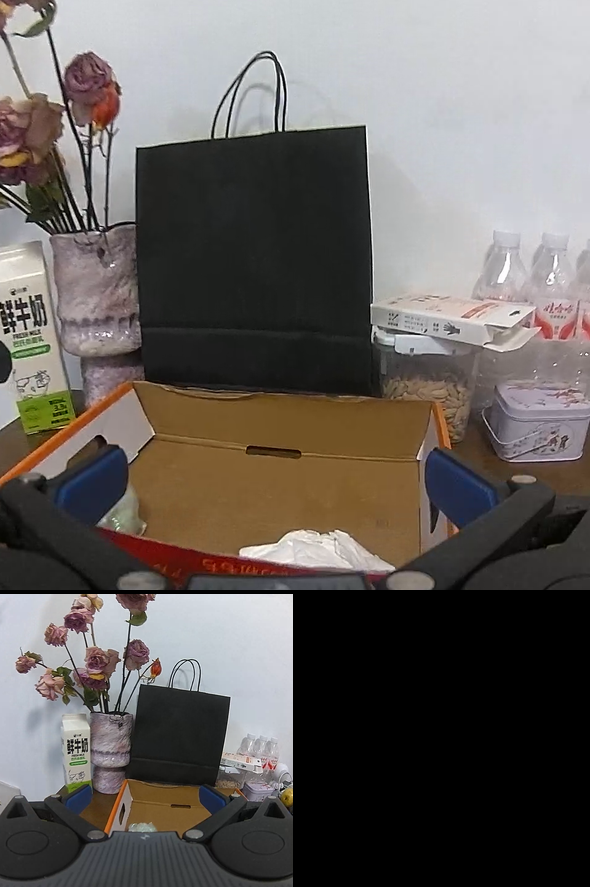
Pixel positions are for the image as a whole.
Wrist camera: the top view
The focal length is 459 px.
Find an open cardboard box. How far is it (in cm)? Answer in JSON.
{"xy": [289, 483], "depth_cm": 41.8}
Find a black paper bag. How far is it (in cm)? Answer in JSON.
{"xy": [256, 261], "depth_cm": 44.2}
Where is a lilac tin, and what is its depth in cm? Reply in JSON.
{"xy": [542, 428], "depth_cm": 39.5}
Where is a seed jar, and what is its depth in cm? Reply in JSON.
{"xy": [428, 385], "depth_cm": 44.8}
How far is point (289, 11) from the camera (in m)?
0.450
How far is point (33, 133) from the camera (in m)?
0.361
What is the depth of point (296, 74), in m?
0.476
